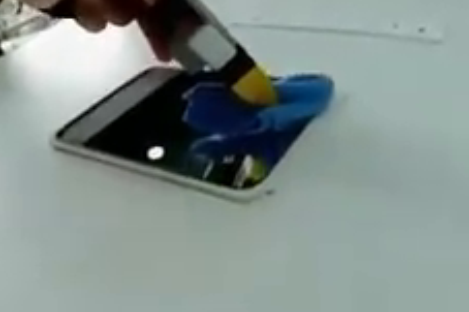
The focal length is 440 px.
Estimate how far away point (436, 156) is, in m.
0.27
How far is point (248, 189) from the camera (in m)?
0.28
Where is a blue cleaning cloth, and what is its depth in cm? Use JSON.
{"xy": [230, 125], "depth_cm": 32.9}
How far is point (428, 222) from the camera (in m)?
0.22
